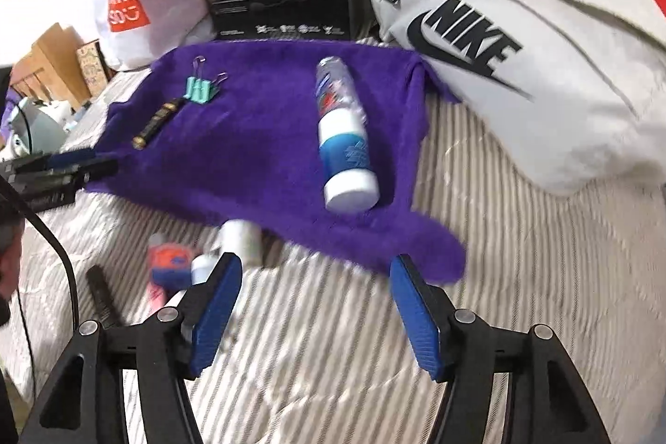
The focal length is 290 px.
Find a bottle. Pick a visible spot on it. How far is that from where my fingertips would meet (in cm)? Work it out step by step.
Where the fingertips would meet: pixel (319, 264), depth ~ 12.9 cm
Bottle: pixel (350, 188), depth ~ 18.6 cm
Ahead = object depth - fingertip depth = 18.6 - 12.9 = 5.7 cm
Right of the fingertips ~ 2.1 cm
Down from the fingertips ~ -3.4 cm
Straight-line distance = sqrt(ahead**2 + right**2 + down**2) = sqrt(5.7**2 + 2.1**2 + (-3.4)**2) = 7.0 cm
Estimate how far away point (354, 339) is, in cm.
16.8
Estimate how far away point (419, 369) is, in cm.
15.0
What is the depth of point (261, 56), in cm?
31.2
